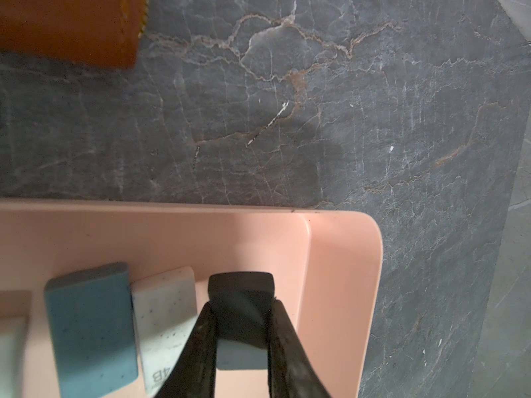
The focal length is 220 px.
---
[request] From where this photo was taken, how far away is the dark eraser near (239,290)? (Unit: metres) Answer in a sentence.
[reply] Relative to the camera, the dark eraser near (239,290) sits at a depth of 0.078 m.
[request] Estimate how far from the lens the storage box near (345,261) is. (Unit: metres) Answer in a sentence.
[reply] Relative to the camera, the storage box near (345,261) sits at a depth of 0.119 m.
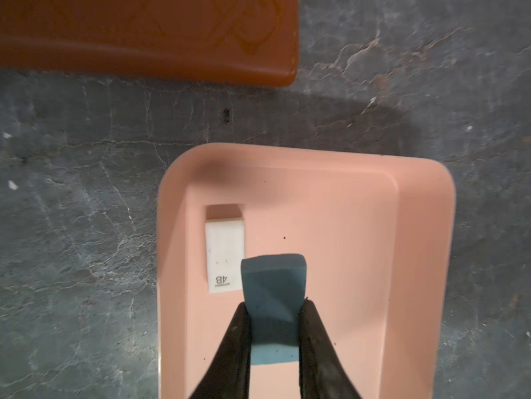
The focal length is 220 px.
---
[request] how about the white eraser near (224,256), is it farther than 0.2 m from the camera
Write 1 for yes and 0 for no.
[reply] 0
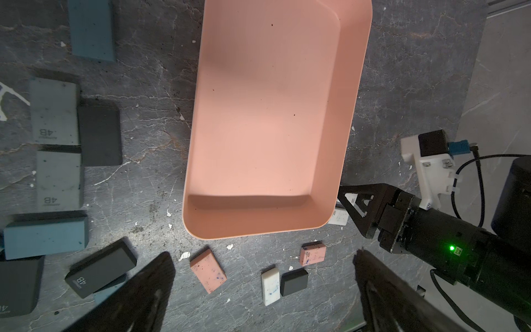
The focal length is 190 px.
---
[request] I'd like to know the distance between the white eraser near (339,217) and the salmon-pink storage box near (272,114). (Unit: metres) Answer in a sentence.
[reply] The direct distance between the white eraser near (339,217) and the salmon-pink storage box near (272,114) works out to 0.192 m.
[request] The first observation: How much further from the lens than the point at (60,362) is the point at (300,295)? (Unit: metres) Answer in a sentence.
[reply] How much farther the point at (300,295) is than the point at (60,362) from the camera: 0.072 m.
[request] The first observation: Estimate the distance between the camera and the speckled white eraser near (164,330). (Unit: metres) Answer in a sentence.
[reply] The depth at the speckled white eraser near (164,330) is 0.087 m.
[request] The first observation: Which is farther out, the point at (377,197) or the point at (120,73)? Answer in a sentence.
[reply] Between the point at (377,197) and the point at (120,73), the more distant from the lens is the point at (377,197).
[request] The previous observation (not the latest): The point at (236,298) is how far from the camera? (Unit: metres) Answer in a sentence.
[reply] Along the camera's viewing axis, the point at (236,298) is 0.157 m out.
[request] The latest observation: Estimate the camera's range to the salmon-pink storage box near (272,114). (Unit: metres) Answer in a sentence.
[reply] The estimated depth of the salmon-pink storage box near (272,114) from the camera is 0.220 m.
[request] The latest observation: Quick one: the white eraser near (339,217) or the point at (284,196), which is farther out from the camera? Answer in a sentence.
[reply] Ranking the point at (284,196) and the white eraser near (339,217) by depth, the farther comes out as the white eraser near (339,217).
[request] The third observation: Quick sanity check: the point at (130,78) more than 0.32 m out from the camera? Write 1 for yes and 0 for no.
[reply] 0
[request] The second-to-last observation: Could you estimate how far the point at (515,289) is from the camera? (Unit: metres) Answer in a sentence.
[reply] The point at (515,289) sits 0.236 m from the camera.
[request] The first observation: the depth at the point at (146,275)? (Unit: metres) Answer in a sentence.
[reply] The distance from the camera to the point at (146,275) is 0.087 m.
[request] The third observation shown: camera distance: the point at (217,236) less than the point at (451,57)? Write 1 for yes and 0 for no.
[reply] 1
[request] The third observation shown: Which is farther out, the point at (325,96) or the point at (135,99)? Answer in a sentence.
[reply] Of the point at (325,96) and the point at (135,99), the one with the larger depth is the point at (325,96).
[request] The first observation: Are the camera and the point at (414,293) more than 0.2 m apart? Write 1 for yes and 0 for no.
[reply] 1
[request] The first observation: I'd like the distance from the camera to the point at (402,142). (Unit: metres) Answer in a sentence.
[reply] Looking through the camera, the point at (402,142) is about 0.189 m away.
